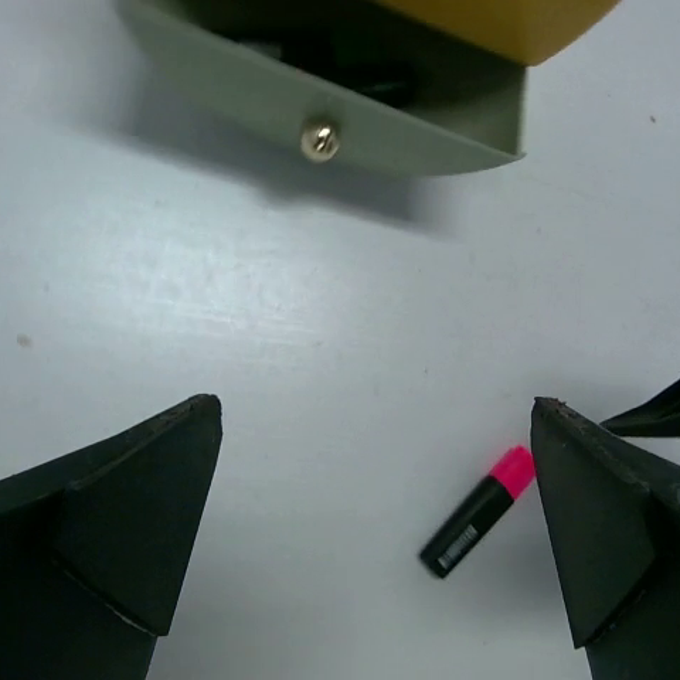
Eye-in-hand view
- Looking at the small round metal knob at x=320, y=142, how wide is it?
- Close to 2.1 cm.
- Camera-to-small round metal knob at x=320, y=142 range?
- Close to 29.8 cm.
